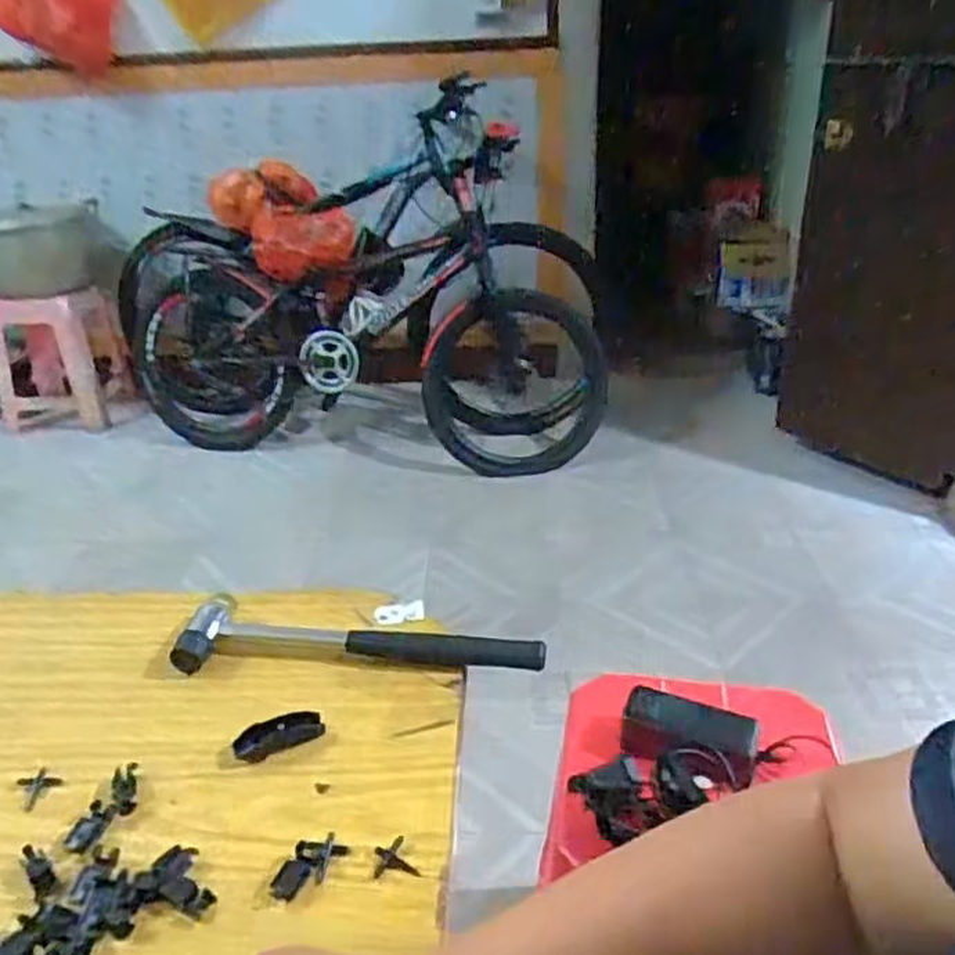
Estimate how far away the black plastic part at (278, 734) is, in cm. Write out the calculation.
Edges: (232, 752), (321, 717)
Physical size parallel to the image plane ≈ 5.6 cm
Apparent size = √((321 − 232)² + (752 − 717)²) = 96 px
Focal length ≈ 810 px
Depth = focal length × physical size / apparent size = 810 × 5.6 / 96 = 47.2 cm
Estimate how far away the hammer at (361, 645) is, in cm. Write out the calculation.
Edges: (172, 645), (543, 642)
Physical size parallel to the image plane ≈ 24.7 cm
Apparent size = √((543 − 172)² + (645 − 642)²) = 371 px
Depth = focal length × physical size / apparent size = 810 × 24.7 / 371 = 53.9 cm
